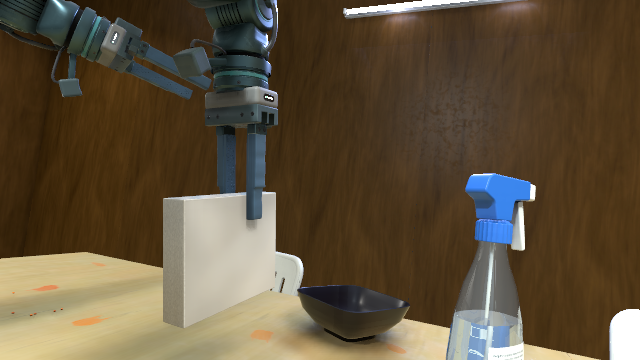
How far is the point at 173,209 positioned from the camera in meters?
0.353

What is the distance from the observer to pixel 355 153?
2.016 metres

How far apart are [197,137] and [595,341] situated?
2.372m

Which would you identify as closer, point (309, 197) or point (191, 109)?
point (309, 197)

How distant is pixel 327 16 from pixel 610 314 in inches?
80.01

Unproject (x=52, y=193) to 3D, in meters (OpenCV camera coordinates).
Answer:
(-2.136, 0.108, 2.921)

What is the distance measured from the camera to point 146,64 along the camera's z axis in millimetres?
2689

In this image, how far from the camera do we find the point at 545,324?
160.6 cm

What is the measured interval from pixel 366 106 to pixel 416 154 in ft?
1.274

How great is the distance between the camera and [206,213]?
371mm

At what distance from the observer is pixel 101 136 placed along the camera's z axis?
2.783 metres

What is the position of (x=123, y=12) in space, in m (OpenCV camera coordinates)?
(-1.527, -1.302, 2.843)

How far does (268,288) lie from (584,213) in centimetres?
166.5

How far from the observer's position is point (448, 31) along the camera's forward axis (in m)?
1.901

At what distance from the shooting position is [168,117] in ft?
8.375

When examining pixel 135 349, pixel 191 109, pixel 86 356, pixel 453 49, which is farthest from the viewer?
pixel 191 109

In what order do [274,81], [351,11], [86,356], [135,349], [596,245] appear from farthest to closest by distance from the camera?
[274,81]
[351,11]
[596,245]
[135,349]
[86,356]

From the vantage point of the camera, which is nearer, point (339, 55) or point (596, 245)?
point (596, 245)

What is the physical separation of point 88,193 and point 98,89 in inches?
32.00

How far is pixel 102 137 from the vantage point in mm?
2778

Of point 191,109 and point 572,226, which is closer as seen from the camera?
point 572,226

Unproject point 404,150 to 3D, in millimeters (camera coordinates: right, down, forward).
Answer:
(443, -155, 1918)

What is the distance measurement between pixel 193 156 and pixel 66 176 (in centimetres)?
124.5
